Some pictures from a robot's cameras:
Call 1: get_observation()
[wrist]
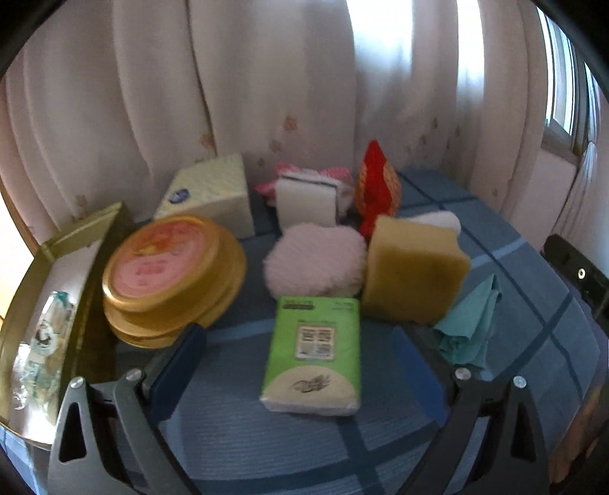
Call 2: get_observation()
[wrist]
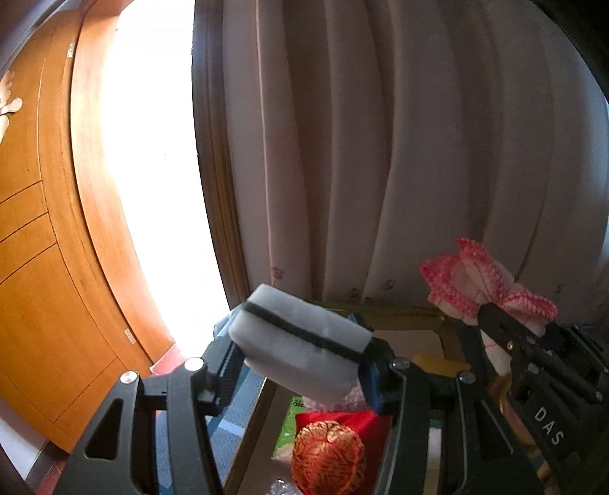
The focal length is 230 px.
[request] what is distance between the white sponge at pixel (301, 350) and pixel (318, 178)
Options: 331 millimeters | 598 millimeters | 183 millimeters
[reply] 183 millimeters
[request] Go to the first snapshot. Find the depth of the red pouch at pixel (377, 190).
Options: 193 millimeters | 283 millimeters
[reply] 193 millimeters
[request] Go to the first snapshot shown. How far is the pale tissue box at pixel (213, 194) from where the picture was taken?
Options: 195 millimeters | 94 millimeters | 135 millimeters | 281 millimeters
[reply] 195 millimeters
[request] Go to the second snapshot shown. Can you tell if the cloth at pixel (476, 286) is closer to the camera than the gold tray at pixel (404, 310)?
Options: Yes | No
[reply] Yes
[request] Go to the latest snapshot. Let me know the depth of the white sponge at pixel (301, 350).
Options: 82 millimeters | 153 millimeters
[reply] 82 millimeters
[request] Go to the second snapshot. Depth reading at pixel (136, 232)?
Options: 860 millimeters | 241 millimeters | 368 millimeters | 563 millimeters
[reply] 860 millimeters
